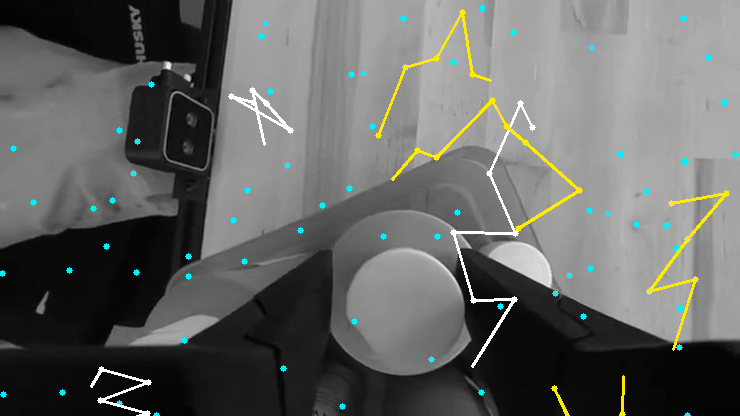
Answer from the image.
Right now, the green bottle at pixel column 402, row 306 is 1.6cm from the gripper tips.
